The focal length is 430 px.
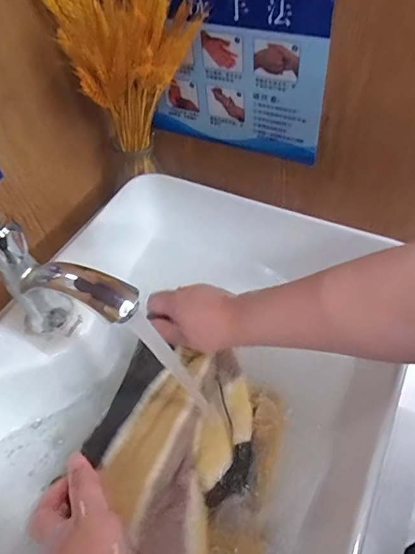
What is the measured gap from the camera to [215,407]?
44.2 centimetres

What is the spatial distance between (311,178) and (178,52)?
232 mm

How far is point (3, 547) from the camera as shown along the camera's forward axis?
39.2 cm

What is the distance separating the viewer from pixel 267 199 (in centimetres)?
61.0

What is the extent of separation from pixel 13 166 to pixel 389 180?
17.51 inches

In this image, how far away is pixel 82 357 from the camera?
0.44 meters

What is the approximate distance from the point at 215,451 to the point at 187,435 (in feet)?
0.10

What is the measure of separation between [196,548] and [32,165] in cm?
44.6

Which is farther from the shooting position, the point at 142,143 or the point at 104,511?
the point at 142,143

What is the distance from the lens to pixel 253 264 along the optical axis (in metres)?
0.55

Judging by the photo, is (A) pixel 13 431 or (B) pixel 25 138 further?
(B) pixel 25 138

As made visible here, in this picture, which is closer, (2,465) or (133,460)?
(133,460)

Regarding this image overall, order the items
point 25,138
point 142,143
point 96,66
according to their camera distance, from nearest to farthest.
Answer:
point 96,66
point 25,138
point 142,143

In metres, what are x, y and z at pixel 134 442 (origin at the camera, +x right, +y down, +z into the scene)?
(-0.067, 0.151, 0.405)

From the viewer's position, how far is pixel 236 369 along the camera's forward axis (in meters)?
0.46

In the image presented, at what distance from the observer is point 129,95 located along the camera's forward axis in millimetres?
486

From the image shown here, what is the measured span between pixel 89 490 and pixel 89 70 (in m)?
0.38

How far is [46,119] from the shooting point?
1.700 feet

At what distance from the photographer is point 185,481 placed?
1.315 feet

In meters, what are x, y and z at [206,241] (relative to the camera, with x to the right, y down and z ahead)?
(-0.001, -0.048, 0.568)

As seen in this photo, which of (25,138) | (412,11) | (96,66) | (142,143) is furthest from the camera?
(142,143)

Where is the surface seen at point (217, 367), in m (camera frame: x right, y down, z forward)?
(0.011, 0.094, 0.459)

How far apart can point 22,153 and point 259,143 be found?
0.972ft
